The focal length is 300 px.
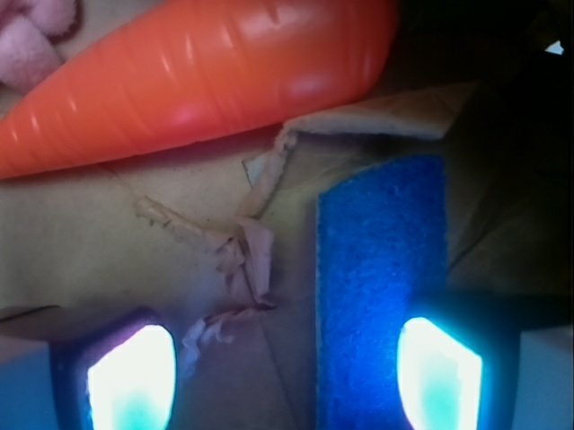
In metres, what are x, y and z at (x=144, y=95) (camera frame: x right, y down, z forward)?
(-0.024, -0.021, 0.049)

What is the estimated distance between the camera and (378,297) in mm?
65

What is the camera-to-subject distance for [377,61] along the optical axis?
0.180ft

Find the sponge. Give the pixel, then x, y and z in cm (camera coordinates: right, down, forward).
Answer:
(381, 270), at (2.0, 1.2, 6.4)

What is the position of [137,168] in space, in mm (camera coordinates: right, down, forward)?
(-37, -12, 72)

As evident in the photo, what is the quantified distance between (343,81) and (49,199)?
7.6 centimetres

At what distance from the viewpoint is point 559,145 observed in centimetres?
7.1

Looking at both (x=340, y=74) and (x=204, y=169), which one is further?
(x=204, y=169)

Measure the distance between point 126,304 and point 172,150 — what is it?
4.2cm

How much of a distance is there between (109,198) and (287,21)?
0.058m

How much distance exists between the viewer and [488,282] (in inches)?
2.90

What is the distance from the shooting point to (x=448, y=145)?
72 mm

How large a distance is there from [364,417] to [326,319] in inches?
1.04

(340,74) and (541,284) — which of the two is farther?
(541,284)

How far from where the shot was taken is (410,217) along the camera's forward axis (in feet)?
0.207

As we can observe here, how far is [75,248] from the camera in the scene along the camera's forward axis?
72mm

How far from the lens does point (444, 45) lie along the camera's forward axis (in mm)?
71
